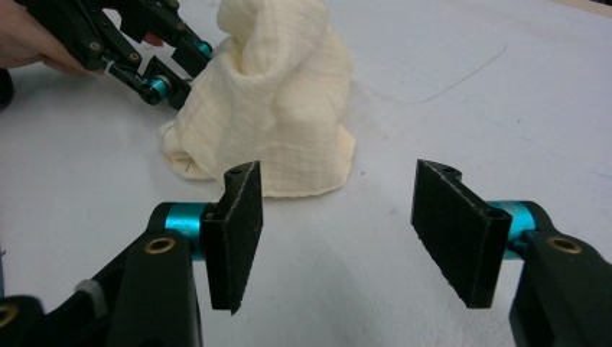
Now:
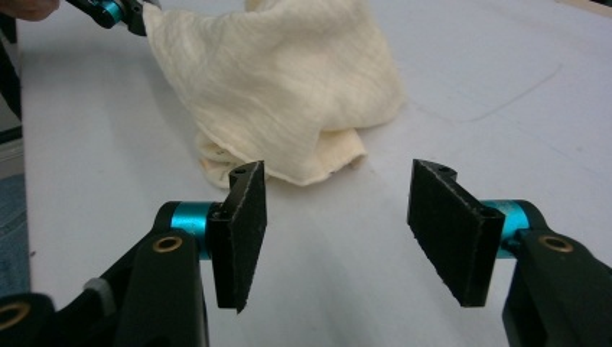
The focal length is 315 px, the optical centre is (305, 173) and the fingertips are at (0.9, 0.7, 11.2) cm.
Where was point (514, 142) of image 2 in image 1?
[461, 119]
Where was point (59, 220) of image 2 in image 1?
[30, 220]
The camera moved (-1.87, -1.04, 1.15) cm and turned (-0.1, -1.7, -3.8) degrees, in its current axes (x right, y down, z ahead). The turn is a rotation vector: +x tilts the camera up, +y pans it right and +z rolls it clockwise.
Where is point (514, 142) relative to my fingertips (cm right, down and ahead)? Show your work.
Same point in image 1: (461, 119)
Lens distortion: small
Without the rotation = (461, 119) rotated by (0.1, 1.7, 3.8) degrees = (476, 129)
Parallax in x = 476 − 514 = -38 px
Pixels from centre = 476 − 305 = 171 px
Depth = (focal length × move right − pixels from centre × move ahead) ÷ parallax = (315 × (-1.87) − 171 × 1.15) ÷ (-38) = (-589.05 − 196.65) ÷ (-38) = -785.7 ÷ (-38) = 20.7 cm
Right of the camera ≈ 13.9 cm
Down from the camera ≈ -2.0 cm
From the fingertips = (right, down, depth) − fingertips = (13.9, -2.0, 20.7) − (0.9, 0.7, 11.2) = (13.0, -2.7, 9.5) cm
Between the fingers? no
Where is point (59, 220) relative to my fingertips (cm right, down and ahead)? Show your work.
Same point in image 1: (30, 220)
Lens distortion: small
Without the rotation = (30, 220) rotated by (0.1, 1.7, 3.8) degrees = (44, 201)
Parallax in y = 201 − 220 = -19 px
Pixels from centre = 201 − 173 = 28 px
Depth = (focal length × move down − pixels from centre × move ahead) ÷ parallax = (315 × (-1.04) − 28 × 1.15) ÷ (-19) = (-327.6 − 32.2) ÷ (-19) = -359.8 ÷ (-19) = 18.9 cm
Right of the camera ≈ -14.9 cm
Down from the camera ≈ 2.9 cm
From the fingertips = (right, down, depth) − fingertips = (-14.9, 2.9, 18.9) − (0.9, 0.7, 11.2) = (-15.8, 2.2, 7.7) cm
Between the fingers? no
